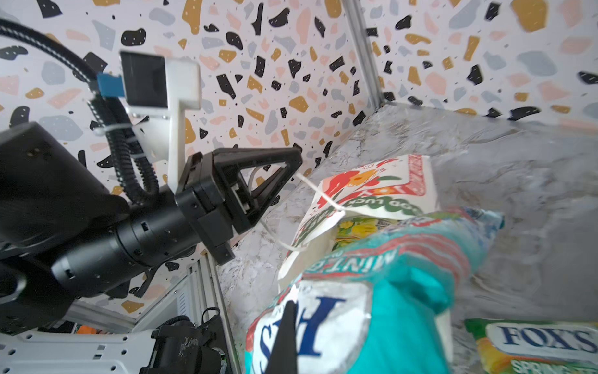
camera range to the surface at 339,107 (millimeters): 711
the surface at 528,64 or the surface at 482,311 farther away: surface at 528,64
the surface at 455,44 camera range (millimeters): 469
range to the surface at 142,128 (millimeters): 160
farther from viewpoint the surface at 484,48 vs the surface at 427,83: surface at 427,83
the surface at 339,107 to the surface at 427,83 straight line (millimeters): 249
